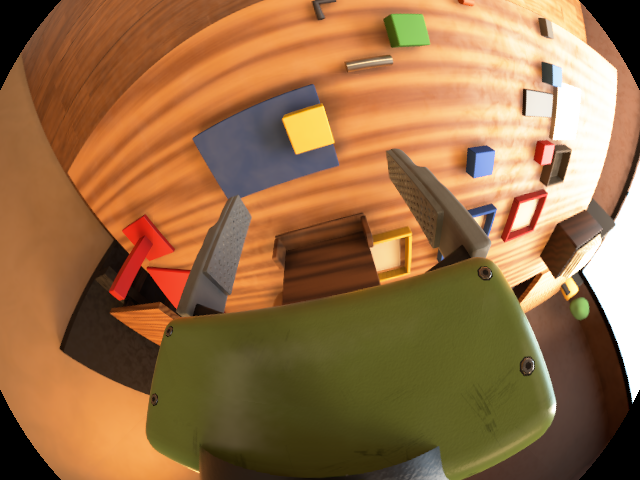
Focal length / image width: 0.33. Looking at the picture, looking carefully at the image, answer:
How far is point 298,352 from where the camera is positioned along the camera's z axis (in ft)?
0.136

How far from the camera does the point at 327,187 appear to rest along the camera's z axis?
0.334 m

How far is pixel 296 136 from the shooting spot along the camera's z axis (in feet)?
0.754

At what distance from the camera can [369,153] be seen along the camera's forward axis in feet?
0.971

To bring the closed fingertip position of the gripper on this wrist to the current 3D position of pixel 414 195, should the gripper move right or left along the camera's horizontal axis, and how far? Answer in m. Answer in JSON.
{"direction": "right", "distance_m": 0.052}

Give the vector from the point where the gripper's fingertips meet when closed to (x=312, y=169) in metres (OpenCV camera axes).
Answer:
(-0.006, -0.061, 0.147)

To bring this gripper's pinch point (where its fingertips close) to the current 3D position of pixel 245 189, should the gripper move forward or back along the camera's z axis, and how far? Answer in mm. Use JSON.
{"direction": "forward", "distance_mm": 161}

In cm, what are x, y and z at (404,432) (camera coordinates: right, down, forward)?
(1.5, 3.3, 2.4)

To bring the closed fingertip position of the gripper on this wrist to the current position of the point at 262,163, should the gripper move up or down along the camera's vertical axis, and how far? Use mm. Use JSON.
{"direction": "up", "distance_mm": 69}

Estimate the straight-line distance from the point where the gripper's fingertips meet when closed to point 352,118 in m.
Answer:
0.182

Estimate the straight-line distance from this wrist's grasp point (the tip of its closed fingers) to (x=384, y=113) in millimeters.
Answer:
202

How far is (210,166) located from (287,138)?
0.396ft

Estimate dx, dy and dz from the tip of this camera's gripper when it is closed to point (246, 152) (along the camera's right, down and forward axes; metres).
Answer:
(-0.096, -0.082, 0.121)

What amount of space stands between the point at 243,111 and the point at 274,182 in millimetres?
113

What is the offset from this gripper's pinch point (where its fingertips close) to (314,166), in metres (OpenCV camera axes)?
(-0.003, -0.065, 0.144)

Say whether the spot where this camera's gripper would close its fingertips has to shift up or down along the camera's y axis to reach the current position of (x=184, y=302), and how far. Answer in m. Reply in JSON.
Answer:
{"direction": "down", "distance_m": 0.066}

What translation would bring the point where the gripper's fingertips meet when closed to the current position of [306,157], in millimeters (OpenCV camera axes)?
(-14, -75, 134)

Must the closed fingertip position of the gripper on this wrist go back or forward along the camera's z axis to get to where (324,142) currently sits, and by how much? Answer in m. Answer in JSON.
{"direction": "forward", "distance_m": 0.096}

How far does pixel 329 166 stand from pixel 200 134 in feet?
0.619

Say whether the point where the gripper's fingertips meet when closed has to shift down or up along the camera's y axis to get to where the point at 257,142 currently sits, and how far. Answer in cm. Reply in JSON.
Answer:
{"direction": "up", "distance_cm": 9.2}
